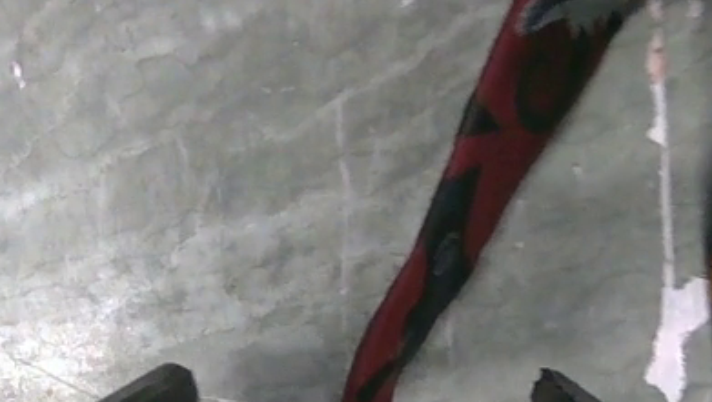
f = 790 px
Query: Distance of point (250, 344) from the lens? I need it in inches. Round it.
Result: 7 in
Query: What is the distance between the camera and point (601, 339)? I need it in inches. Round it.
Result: 7 in
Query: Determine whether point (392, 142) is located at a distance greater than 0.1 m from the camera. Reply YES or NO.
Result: YES
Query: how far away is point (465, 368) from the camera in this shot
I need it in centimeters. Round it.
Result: 18 cm
